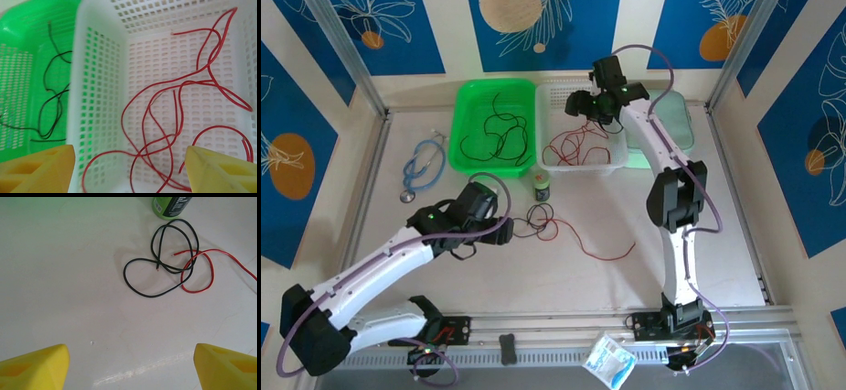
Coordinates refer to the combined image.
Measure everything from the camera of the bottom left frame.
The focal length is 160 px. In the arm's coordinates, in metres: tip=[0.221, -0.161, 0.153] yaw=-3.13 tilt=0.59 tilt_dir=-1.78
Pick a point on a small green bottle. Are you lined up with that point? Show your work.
Small green bottle: at (170, 205)
Going straight down, the gripper lands at: (118, 329)
Error right in the picture: about 0.070 m
Error up in the picture: about 0.166 m
Picture right, in the arm's axes = (cos(yaw), sin(yaw)) = (cos(-3.13), sin(-3.13)) = (-1.000, -0.012)
Picture up, in the arm's axes = (-sin(yaw), cos(yaw)) = (0.012, -1.000)
Move = error right * picture right + error up * picture up = 0.070 * (-1.000, -0.012) + 0.166 * (0.012, -1.000) = (-0.068, -0.167) m
Target = tip + move = (0.221, -0.161) + (-0.068, -0.167) = (0.153, -0.328) m
Distance to move = sqrt((-0.068)^2 + (-0.167)^2) = 0.180 m
Lined up (within 0.02 m)? 0.180 >= 0.02, so no
